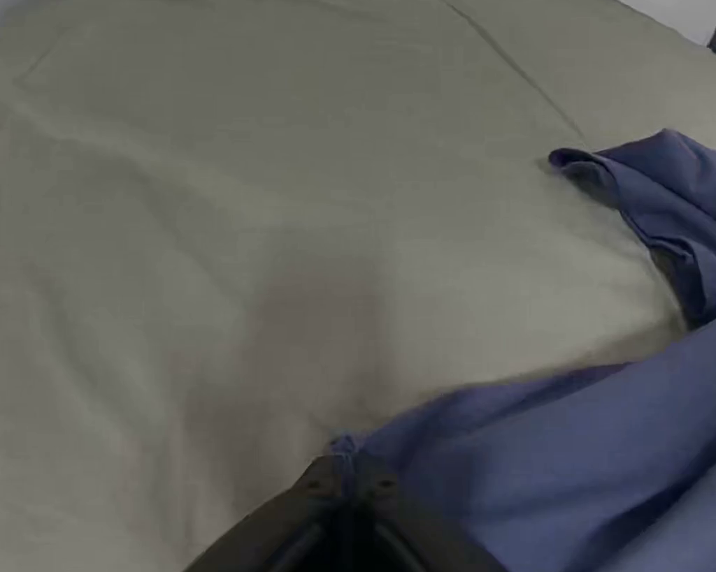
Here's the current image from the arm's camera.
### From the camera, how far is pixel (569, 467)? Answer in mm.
~112 millimeters.

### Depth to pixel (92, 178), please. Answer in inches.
~7.0 inches.

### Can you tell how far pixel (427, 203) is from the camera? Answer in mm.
~178 millimeters.

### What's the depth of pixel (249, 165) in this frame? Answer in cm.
~18.5 centimeters.

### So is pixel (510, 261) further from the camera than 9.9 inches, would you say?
No.

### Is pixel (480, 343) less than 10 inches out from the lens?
Yes.

